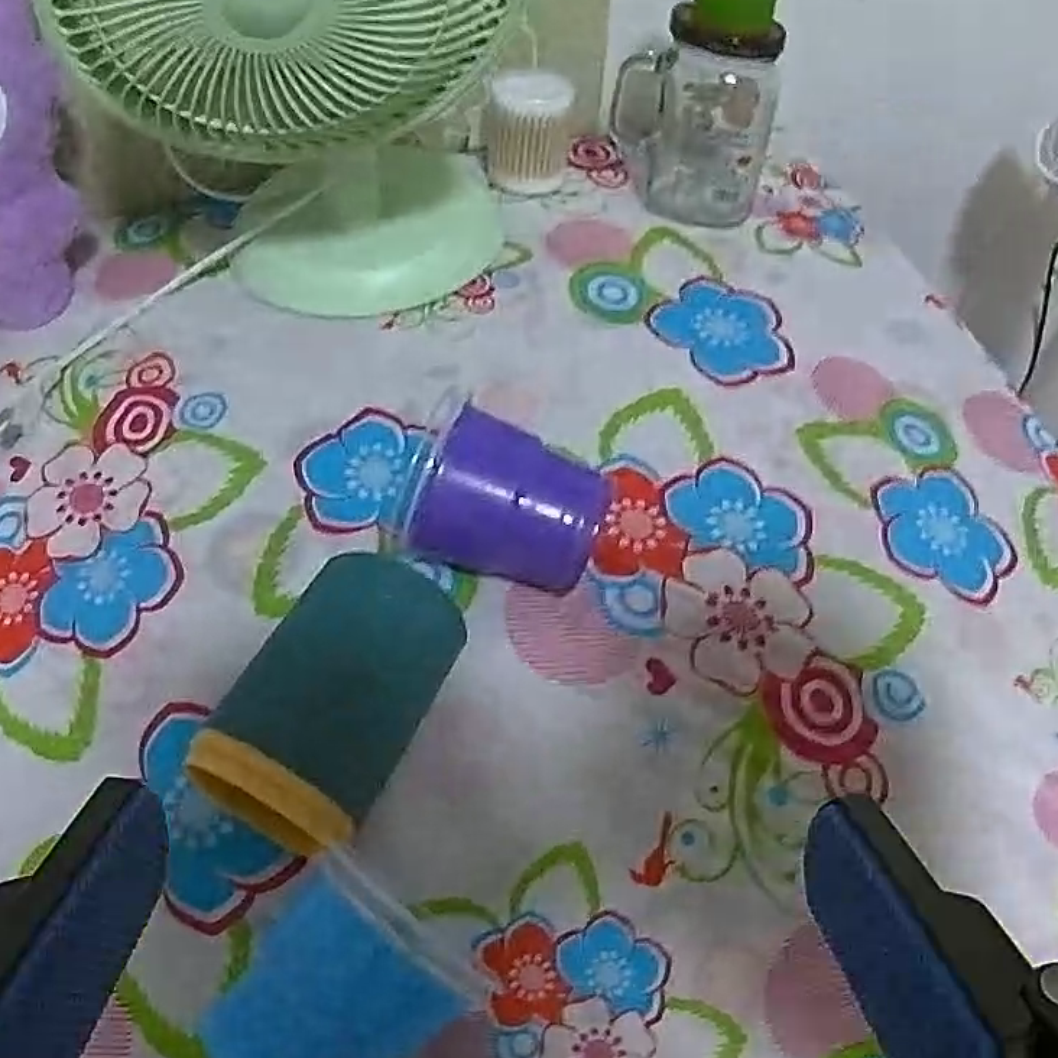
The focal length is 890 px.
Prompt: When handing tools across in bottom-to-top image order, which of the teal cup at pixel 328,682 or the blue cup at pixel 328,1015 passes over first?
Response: The blue cup

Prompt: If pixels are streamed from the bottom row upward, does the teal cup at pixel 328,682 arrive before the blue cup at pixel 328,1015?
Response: No

